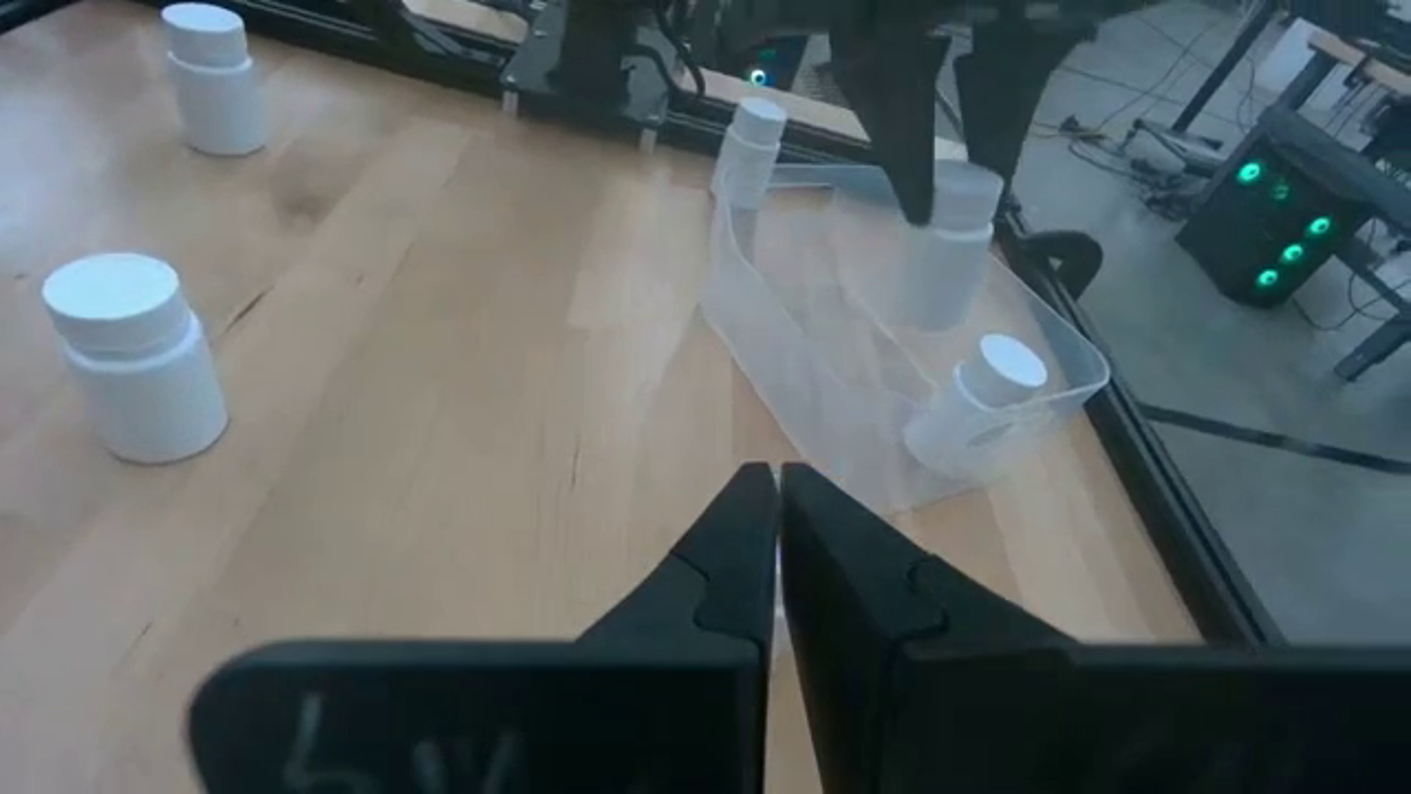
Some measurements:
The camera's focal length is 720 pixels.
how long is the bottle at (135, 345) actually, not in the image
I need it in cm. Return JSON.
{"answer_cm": 7.5}

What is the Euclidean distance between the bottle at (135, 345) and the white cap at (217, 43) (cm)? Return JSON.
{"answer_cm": 22.7}

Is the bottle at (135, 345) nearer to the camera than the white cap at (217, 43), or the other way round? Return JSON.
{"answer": "bottle"}

